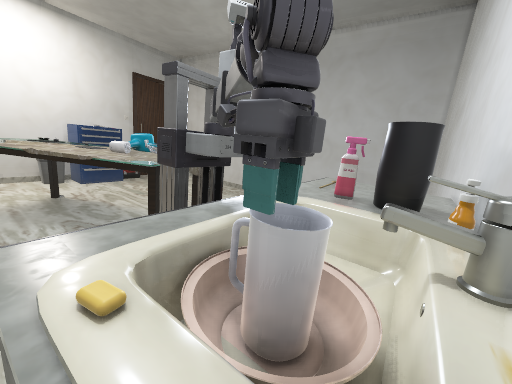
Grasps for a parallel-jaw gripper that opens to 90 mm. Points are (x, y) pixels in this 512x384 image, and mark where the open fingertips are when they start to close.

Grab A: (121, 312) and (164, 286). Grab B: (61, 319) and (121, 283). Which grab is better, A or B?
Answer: B

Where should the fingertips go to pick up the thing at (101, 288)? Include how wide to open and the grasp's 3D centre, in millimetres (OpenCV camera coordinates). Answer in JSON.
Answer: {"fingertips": [[74, 319], [123, 288]], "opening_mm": 48, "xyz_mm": [-153, 109, 222]}

